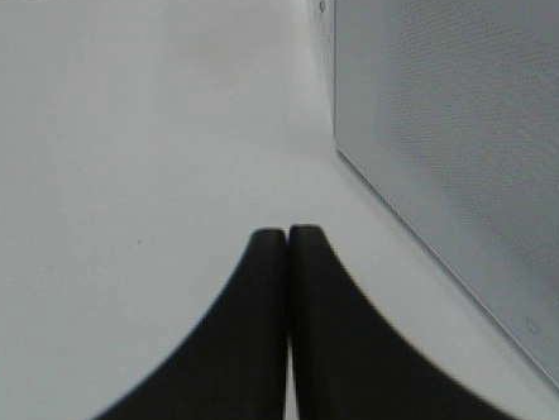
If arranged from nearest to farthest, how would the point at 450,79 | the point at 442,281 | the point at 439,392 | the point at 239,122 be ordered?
1. the point at 439,392
2. the point at 450,79
3. the point at 442,281
4. the point at 239,122

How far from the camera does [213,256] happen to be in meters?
0.400

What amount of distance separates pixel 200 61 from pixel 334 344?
18.21 inches

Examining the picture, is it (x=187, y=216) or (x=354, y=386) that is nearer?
(x=354, y=386)

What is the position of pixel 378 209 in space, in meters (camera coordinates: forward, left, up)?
(0.412, -0.065, 0.001)

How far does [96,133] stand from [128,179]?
5.7 centimetres

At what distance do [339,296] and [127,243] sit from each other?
336mm

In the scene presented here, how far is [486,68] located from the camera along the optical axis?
0.864ft

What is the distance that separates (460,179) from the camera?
320 mm

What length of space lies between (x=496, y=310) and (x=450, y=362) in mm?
40

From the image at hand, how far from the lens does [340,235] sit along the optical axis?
1.316ft

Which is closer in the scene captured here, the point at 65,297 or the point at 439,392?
the point at 439,392

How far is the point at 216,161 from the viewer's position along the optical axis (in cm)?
44.7

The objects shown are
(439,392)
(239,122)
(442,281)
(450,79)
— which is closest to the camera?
(439,392)

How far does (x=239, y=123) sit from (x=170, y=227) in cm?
10.1

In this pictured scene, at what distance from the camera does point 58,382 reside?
359 millimetres

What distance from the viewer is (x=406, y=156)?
0.359 m

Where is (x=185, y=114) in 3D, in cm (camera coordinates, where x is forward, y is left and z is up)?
(47.8, 7.3, 7.4)

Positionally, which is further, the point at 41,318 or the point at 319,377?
the point at 41,318

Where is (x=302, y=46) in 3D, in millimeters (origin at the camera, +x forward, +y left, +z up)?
(516, -20, 138)

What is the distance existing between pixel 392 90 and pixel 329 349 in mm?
280

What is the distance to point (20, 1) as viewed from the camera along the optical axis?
1.927ft

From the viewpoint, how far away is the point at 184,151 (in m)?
0.456
